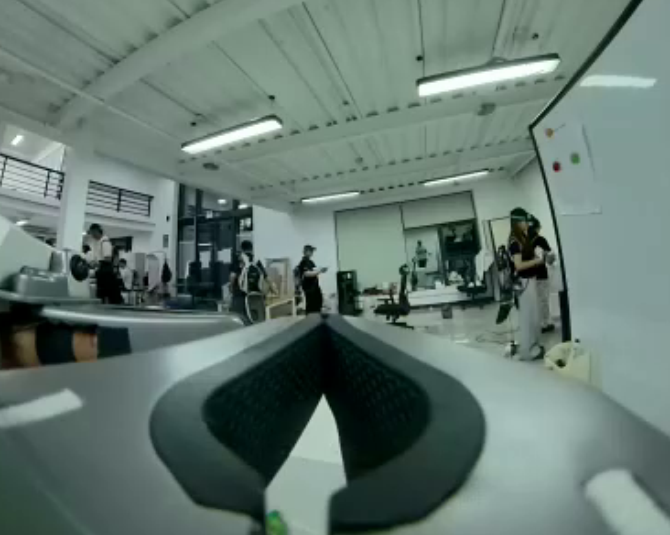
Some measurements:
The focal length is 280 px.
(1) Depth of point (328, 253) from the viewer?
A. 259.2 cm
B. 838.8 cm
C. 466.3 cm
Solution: C
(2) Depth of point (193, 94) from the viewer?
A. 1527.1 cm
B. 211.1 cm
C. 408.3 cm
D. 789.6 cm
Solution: B
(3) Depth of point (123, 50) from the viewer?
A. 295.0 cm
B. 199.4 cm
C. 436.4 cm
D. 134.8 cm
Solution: D
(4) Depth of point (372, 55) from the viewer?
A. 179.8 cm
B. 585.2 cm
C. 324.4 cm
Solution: A
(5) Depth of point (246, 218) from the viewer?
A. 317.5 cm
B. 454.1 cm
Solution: B
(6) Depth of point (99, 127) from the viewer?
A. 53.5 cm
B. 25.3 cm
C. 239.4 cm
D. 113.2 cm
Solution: C
